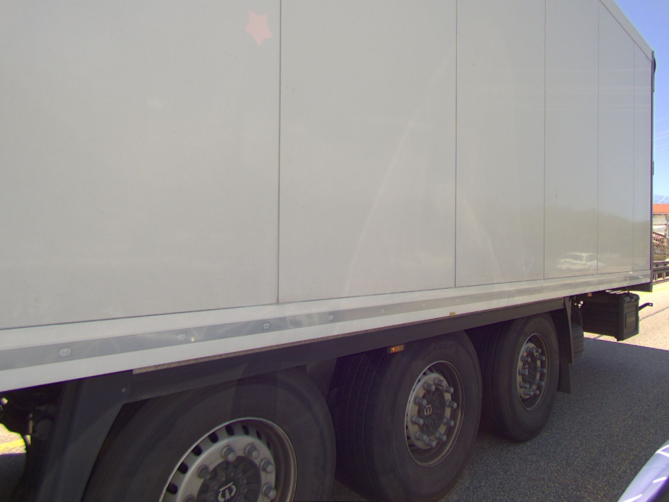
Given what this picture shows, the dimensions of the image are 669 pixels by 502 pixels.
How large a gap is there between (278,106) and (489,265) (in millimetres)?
1876

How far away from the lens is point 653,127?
5194mm

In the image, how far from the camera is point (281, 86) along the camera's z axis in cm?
136

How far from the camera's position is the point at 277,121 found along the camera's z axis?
132 centimetres

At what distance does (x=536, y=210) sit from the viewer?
10.0 feet

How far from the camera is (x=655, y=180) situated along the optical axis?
5.26 metres

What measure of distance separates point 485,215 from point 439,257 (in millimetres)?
701

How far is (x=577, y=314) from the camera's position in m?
5.89

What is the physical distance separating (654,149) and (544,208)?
3.43 meters

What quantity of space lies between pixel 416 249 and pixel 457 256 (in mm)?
641

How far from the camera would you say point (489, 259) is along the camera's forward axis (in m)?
2.64

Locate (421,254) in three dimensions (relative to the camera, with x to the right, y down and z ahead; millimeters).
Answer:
(432, 18, 2054)

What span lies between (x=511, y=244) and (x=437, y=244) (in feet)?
2.77

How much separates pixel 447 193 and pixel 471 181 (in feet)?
1.29

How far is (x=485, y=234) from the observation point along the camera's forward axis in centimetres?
265

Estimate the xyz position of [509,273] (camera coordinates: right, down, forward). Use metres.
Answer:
(1.19, 0.15, 2.80)

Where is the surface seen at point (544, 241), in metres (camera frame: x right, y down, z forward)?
(1.60, -0.07, 3.16)

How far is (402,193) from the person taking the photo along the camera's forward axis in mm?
1830
